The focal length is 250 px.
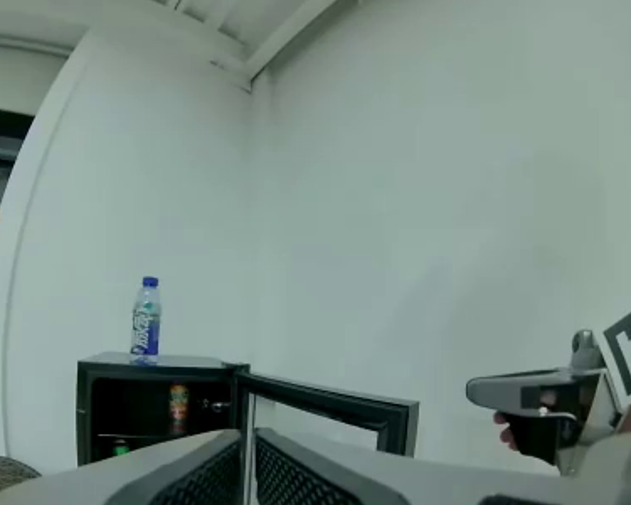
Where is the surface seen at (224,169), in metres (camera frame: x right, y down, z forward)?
(-0.427, -0.425, 1.193)

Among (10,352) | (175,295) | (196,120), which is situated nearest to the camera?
(10,352)

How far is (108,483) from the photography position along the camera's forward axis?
3.6cm

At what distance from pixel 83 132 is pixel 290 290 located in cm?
107.2

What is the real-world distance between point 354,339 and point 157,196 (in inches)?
36.23

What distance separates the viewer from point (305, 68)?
1.295 m

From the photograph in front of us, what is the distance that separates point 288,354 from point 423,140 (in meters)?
0.870

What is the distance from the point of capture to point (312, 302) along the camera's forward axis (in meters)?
0.923

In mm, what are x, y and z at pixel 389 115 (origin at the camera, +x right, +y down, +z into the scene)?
(279, -489, 908)

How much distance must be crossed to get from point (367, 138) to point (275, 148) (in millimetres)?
537

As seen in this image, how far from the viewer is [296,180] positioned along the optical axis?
113.3cm

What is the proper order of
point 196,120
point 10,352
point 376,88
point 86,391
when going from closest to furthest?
point 86,391 < point 10,352 < point 376,88 < point 196,120

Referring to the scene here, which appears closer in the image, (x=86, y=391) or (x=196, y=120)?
(x=86, y=391)

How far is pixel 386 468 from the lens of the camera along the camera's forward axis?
0.205 ft

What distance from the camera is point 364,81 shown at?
101.7 centimetres

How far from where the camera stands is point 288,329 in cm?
95.8

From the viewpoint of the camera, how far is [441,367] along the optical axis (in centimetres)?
61.2

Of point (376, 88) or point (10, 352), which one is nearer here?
point (10, 352)

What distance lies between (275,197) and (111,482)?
119.9cm

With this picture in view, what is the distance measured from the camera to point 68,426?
42.7 cm

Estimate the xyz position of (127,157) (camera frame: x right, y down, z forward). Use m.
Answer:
(-0.729, -0.426, 0.836)

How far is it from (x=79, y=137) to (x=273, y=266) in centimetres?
97.8

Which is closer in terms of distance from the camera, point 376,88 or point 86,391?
point 86,391
